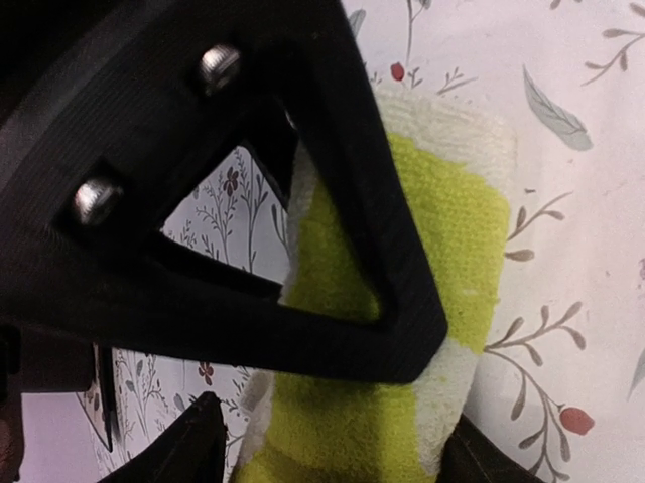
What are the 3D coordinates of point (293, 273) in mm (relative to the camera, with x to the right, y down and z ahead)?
(-5, 7, 67)

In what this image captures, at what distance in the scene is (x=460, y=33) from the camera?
0.318 feet

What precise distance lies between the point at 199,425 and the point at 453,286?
70 mm

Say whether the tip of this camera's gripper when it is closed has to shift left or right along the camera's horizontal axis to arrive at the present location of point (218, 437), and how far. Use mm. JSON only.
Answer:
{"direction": "left", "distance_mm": 31}

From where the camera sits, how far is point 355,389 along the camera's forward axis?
68 mm

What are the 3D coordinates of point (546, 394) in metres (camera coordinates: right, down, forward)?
(0.062, 0.043, 0.073)

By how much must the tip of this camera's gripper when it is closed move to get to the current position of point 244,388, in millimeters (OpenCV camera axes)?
(-36, 20, 55)

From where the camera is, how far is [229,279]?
7.9 centimetres

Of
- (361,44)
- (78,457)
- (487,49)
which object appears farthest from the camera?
(78,457)

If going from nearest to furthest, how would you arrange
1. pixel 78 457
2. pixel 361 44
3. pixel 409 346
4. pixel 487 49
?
1. pixel 409 346
2. pixel 487 49
3. pixel 361 44
4. pixel 78 457

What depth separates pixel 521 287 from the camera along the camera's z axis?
0.08m

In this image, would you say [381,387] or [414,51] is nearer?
[381,387]

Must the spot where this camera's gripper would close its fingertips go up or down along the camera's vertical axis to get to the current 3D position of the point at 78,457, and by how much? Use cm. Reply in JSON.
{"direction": "down", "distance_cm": 30.4}

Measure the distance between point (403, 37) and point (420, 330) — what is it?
0.11 m

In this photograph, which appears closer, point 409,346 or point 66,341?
point 409,346

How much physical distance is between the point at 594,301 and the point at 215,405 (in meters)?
0.11

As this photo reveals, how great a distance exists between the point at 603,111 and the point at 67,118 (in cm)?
11.3

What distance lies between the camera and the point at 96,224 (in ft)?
0.11

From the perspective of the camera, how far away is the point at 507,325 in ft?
0.27

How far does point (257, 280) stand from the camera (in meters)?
0.08

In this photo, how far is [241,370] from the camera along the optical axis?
15.5 centimetres

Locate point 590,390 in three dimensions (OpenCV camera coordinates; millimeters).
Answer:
(71, 41, 65)

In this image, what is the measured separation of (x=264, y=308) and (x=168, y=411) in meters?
0.22

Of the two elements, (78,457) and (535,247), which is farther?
(78,457)

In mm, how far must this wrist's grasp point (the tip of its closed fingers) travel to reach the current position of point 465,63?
118

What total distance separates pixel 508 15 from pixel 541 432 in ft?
0.42

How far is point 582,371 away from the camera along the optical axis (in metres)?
0.07
